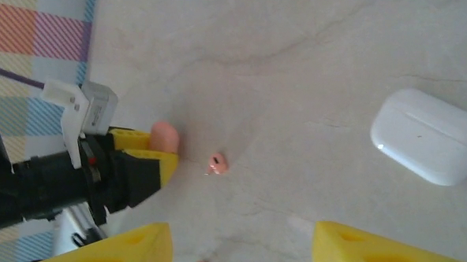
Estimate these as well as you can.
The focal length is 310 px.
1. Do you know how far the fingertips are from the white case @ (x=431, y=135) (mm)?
140mm
